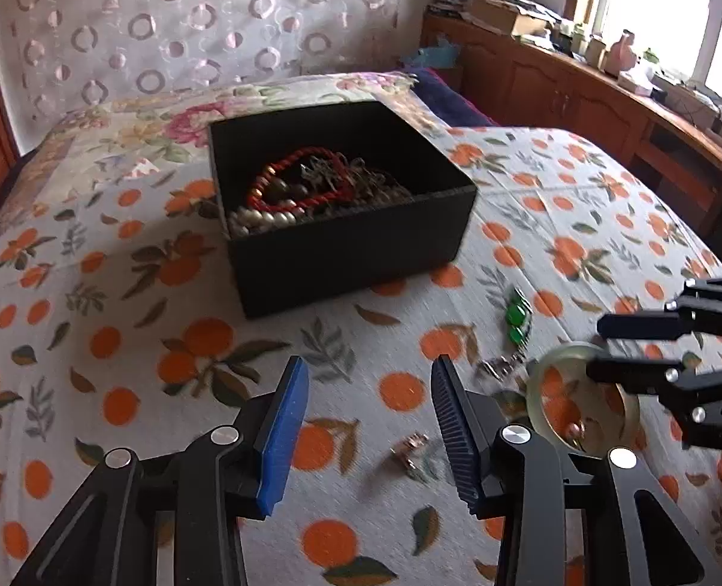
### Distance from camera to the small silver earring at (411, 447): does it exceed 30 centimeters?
No

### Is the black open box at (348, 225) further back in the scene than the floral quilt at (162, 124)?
No

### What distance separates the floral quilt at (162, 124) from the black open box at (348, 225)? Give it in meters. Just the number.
1.083

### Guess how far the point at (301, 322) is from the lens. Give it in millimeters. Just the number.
187

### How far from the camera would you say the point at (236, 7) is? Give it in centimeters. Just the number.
137.9

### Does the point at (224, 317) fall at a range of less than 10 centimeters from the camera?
No

